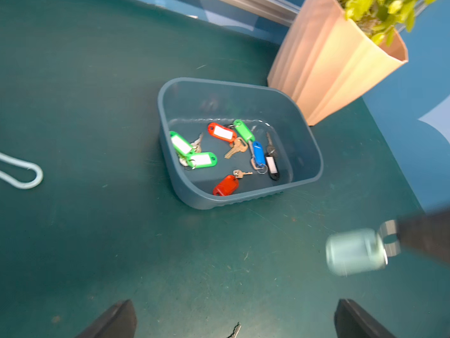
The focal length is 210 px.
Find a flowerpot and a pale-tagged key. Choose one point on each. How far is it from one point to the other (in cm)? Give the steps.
Flowerpot: at (329, 65), depth ≈ 34.3 cm
Pale-tagged key: at (240, 146), depth ≈ 34.8 cm
Gap in the image plane ≈ 18.8 cm
Depth gap = 34.8 - 34.3 = 0.5 cm
Straight-line distance = √(gap in the image plane² + depth gap²) = √(18.8² + 0.5²) = 18.8 cm
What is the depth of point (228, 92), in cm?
31.5
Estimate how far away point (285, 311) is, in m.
0.28
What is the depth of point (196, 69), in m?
0.38
